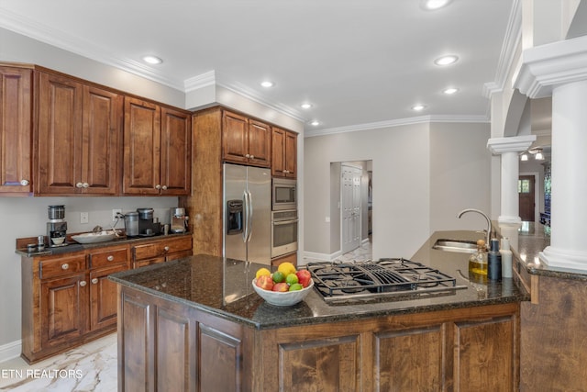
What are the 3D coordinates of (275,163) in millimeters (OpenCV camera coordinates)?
(-265, -475, 4340)

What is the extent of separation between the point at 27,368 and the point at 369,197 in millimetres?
8647

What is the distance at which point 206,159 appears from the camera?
3480 mm

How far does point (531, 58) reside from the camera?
4.20ft

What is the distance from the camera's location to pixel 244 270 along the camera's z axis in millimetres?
1912

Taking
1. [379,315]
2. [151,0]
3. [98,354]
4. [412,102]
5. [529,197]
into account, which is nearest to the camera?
[379,315]

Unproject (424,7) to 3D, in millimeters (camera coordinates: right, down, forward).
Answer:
(941, -1353, 2111)

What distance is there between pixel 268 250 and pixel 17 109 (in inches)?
116

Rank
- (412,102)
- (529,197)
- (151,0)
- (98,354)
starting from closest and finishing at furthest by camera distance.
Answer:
(151,0) < (98,354) < (412,102) < (529,197)

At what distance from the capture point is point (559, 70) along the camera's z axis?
126 cm

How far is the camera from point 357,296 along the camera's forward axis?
4.38 feet

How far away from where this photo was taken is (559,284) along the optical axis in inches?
52.2

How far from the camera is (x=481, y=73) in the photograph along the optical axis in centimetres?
326

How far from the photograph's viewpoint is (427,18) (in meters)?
2.25

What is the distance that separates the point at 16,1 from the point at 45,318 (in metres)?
2.37

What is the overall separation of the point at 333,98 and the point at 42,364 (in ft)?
13.4

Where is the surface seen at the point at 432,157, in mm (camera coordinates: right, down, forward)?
(2357, -653, 4977)

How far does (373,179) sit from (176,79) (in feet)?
12.2

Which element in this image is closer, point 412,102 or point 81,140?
point 81,140

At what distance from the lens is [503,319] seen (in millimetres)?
1382

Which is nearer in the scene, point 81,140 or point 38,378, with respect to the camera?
point 38,378

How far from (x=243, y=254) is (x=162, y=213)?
3.71 feet

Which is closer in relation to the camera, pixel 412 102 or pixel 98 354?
pixel 98 354
